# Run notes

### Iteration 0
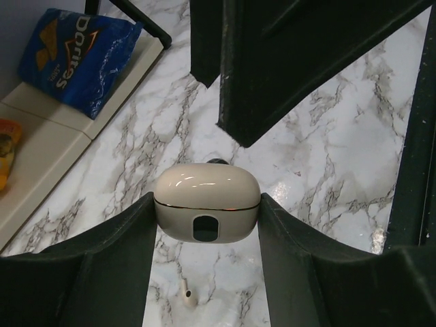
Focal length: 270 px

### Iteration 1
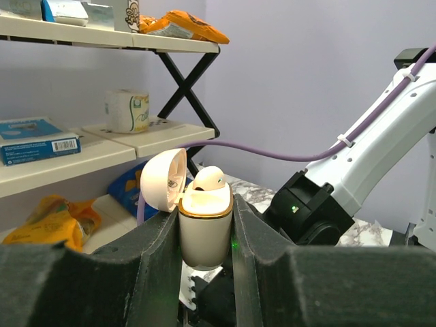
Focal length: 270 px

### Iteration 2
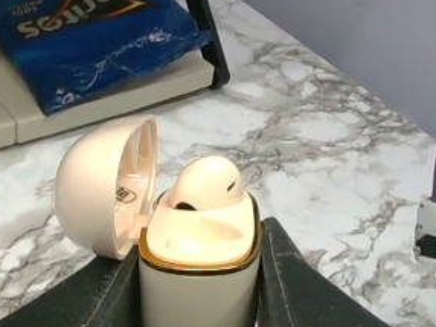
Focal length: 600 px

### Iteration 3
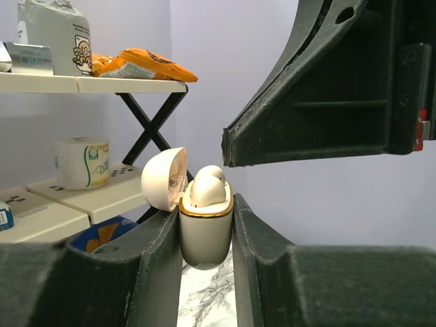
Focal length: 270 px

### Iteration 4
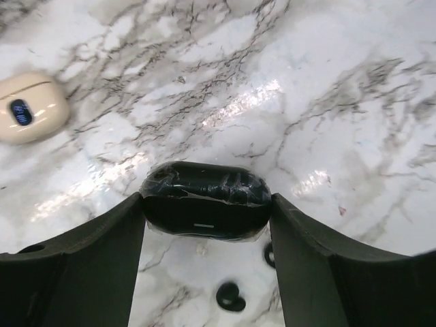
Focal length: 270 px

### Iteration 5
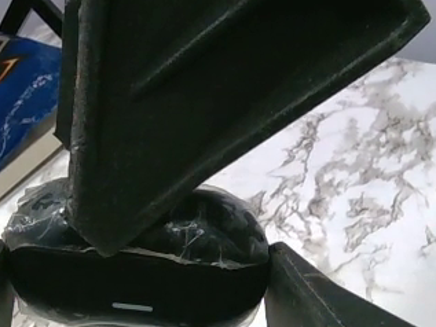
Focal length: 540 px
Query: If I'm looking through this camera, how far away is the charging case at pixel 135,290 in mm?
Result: 126 mm
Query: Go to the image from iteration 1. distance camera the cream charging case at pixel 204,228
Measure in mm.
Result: 102 mm
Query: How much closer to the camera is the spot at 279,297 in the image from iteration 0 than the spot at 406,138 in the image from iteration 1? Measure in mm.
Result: 189 mm
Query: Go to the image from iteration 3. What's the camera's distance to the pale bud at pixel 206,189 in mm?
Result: 108 mm
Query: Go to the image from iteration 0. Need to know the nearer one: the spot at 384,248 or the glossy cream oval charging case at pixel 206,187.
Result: the glossy cream oval charging case at pixel 206,187
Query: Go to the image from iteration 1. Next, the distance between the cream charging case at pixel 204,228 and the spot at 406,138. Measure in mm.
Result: 278 mm
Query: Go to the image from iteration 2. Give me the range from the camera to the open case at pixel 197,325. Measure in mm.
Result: 104 mm
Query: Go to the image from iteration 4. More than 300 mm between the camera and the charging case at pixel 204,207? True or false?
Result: false
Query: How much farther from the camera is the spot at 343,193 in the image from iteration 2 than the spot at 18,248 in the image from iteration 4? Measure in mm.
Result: 394 mm
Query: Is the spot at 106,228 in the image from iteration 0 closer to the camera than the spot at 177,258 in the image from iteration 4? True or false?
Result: true
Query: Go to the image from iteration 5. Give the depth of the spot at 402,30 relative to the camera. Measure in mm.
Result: 103 mm
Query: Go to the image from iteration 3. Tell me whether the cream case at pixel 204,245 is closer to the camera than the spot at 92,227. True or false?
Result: true
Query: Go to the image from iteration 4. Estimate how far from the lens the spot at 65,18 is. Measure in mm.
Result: 211 mm
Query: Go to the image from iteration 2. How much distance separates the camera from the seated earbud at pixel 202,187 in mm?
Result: 129 mm
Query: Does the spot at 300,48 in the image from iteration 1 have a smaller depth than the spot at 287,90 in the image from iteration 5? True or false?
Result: false
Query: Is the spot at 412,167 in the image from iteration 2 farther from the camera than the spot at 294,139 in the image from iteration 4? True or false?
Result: true
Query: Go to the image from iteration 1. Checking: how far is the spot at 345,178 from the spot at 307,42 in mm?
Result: 617 mm
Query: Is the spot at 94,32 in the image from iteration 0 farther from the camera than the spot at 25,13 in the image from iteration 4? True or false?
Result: true
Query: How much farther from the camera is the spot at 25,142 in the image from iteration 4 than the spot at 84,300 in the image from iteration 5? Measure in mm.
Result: 81 mm
